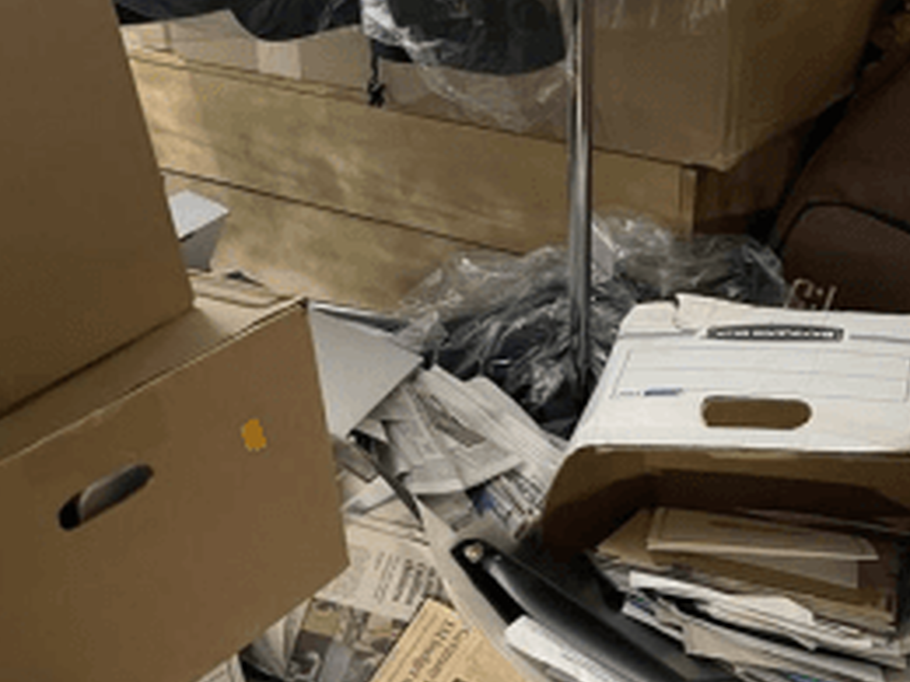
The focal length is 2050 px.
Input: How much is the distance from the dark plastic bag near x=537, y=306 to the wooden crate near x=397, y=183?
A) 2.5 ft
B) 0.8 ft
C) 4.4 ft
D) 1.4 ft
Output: B
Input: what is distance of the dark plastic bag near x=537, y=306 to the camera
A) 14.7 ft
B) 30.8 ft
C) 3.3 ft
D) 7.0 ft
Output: D
